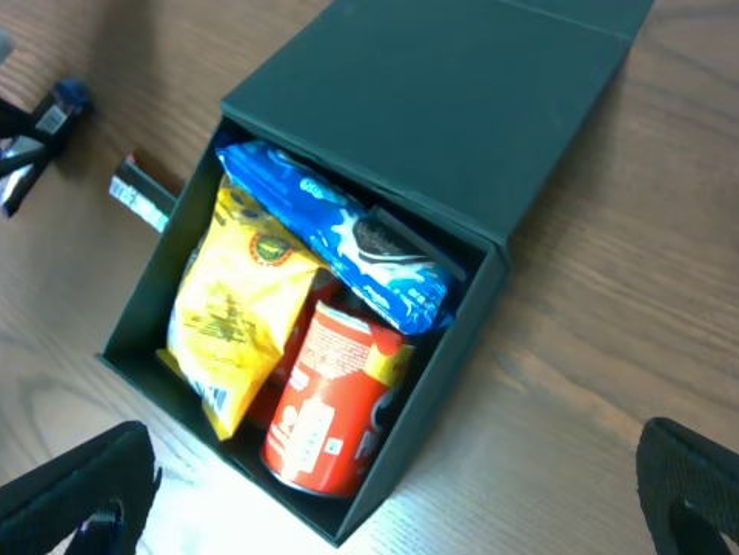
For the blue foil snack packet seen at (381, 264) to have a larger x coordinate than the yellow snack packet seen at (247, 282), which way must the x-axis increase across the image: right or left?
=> Right
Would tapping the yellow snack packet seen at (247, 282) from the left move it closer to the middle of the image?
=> Yes
